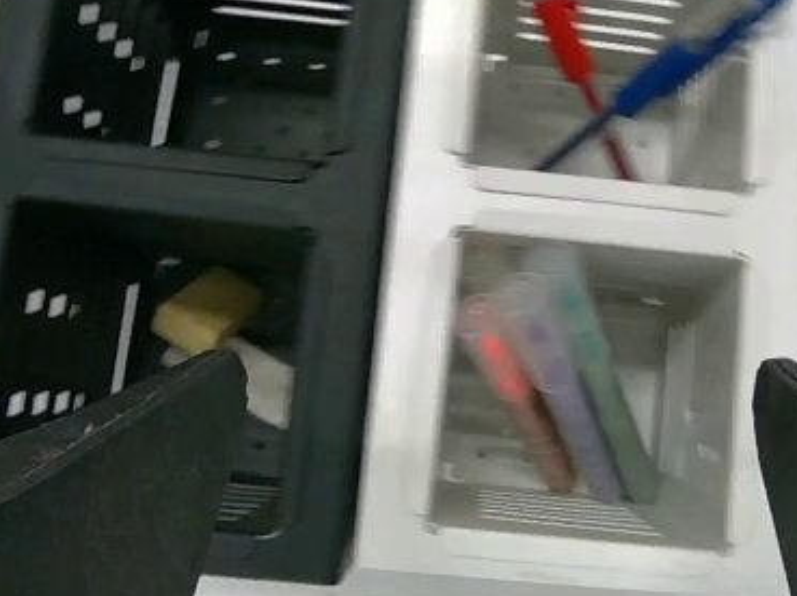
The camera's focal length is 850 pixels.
1. Please compare the small beige eraser block near (219, 303) and the blue pen and say which is nearer to the camera.
The blue pen.
2. what length is the small beige eraser block near (219, 303)
I need it in mm.
That's around 33 millimetres.
